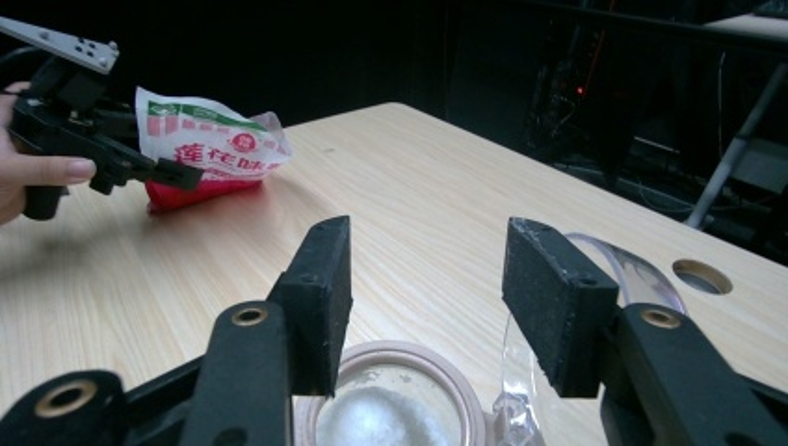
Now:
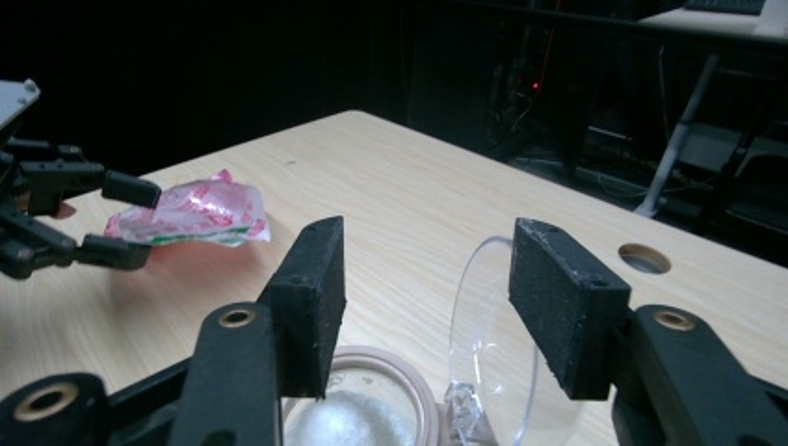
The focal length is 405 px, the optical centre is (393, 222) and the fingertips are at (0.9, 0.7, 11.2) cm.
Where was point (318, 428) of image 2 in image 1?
[352, 424]
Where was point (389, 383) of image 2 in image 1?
[429, 384]
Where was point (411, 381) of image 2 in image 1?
[455, 384]
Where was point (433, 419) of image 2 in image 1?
[480, 428]
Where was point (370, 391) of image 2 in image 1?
[407, 390]
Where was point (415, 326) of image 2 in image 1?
[451, 326]
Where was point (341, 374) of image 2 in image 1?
[378, 369]
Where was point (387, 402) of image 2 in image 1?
[424, 403]
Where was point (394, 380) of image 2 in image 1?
[436, 381]
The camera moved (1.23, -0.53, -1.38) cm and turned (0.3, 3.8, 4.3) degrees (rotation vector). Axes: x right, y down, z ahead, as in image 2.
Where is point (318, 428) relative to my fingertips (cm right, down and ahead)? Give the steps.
In image 1: (352, 424)
Lens distortion: small
Without the rotation = (352, 424) rotated by (-0.3, -3.8, -4.3) degrees = (340, 432)
Disparity in x = 340 − 318 = 22 px
Pixels from centre = 340 − 393 = -53 px
Depth = (focal length × move right − pixels from centre × move ahead) / disparity = (405 × 1.23 − (-53) × (-1.38)) / 22 = (498.15 − 73.14) / 22 = 425.01 / 22 = 19.3 cm
Right of the camera = (x − centre x) × depth / focal length = (318 − 393) × 19.3 / 405 = -3.6 cm
Down from the camera = (y − centre y) × depth / focal length = (428 − 222) × 19.3 / 405 = 9.8 cm
From the fingertips = (right, down, depth) − fingertips = (-3.6, 9.8, 19.3) − (0.9, 0.7, 11.2) = (-4.5, 9.1, 8.1) cm
Between the fingers? no
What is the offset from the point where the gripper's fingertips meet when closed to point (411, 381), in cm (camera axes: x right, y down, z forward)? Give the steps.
In image 1: (455, 384)
Lens distortion: small
Without the rotation = (455, 384) rotated by (-0.3, -3.8, -4.3) degrees = (440, 381)
Disparity in x = 440 − 411 = 29 px
Pixels from centre = 440 − 393 = 47 px
Depth = (focal length × move right − pixels from centre × move ahead) / disparity = (405 × 1.23 − 47 × (-1.38)) / 29 = (498.15 − (-64.86)) / 29 = 563.01 / 29 = 19.4 cm
Right of the camera = (x − centre x) × depth / focal length = (411 − 393) × 19.4 / 405 = 0.9 cm
Down from the camera = (y − centre y) × depth / focal length = (381 − 222) × 19.4 / 405 = 7.6 cm
From the fingertips = (right, down, depth) − fingertips = (0.9, 7.6, 19.4) − (0.9, 0.7, 11.2) = (0.0, 6.9, 8.2) cm
Between the fingers? no
